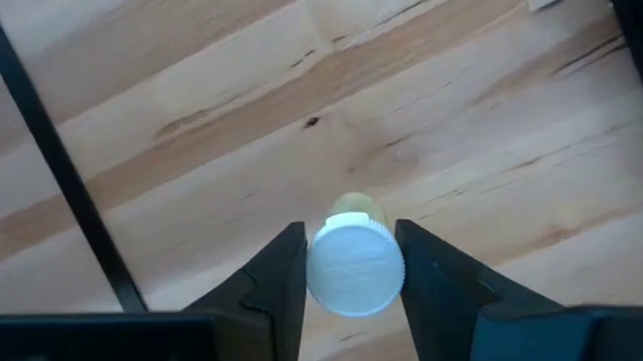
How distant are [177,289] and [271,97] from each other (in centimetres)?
10.0

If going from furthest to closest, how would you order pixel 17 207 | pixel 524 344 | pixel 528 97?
pixel 17 207, pixel 528 97, pixel 524 344

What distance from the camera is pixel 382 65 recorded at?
0.15m

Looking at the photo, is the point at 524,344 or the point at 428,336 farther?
the point at 428,336

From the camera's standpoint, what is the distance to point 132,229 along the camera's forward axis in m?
0.17

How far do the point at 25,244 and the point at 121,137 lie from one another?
0.241ft

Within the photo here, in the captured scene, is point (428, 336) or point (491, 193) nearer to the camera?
point (428, 336)

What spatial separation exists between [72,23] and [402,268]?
174mm

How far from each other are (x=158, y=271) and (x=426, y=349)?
0.14 m

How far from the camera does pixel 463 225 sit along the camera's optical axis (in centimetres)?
15.9

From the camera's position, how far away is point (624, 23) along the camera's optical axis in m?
0.14

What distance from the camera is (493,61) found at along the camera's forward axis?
0.15 metres

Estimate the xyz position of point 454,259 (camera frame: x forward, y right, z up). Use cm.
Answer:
(7.9, 2.9, -1.7)

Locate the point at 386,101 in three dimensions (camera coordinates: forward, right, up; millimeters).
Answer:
(155, 28, 33)

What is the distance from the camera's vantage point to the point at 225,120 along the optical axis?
6.31 inches

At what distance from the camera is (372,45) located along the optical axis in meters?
0.15

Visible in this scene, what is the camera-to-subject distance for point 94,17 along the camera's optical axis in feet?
0.52

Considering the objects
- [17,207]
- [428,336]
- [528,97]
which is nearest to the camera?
[428,336]

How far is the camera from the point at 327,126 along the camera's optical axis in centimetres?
15.8

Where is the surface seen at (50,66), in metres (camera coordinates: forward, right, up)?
(0.163, -0.124, 0.052)

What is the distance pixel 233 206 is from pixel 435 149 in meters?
0.09

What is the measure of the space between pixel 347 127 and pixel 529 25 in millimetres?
83

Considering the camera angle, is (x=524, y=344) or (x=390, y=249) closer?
(x=524, y=344)
